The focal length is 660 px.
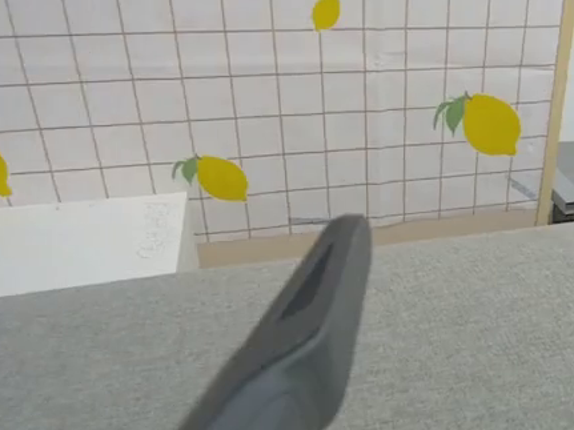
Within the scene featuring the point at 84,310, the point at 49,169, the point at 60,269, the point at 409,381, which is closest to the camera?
the point at 409,381

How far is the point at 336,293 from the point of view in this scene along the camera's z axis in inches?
3.72

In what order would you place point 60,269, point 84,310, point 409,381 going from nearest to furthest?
point 409,381, point 84,310, point 60,269

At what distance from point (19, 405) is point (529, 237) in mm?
223

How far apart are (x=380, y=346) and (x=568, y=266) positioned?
104 mm

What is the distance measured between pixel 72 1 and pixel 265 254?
1.163 feet

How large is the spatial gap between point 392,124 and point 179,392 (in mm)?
589

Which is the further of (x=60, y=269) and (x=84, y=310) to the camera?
(x=60, y=269)

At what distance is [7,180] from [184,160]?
180mm

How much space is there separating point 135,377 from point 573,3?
0.679 m

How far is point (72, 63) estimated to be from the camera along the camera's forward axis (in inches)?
28.86

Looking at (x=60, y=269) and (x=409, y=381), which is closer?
(x=409, y=381)

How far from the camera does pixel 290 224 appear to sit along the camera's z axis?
85.0cm

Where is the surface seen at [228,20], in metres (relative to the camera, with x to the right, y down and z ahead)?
(-0.059, -0.205, 0.717)

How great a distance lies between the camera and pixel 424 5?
2.339ft

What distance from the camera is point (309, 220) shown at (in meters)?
0.850

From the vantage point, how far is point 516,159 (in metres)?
0.820

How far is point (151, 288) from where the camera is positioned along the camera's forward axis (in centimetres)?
31.3

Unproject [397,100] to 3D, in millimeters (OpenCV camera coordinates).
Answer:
(128, -138, 769)

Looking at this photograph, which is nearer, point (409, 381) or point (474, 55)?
point (409, 381)

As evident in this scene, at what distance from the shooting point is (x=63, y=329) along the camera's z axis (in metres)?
0.288

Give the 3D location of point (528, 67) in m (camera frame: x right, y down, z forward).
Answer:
(0.288, -0.183, 0.753)

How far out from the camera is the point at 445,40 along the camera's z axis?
2.412ft
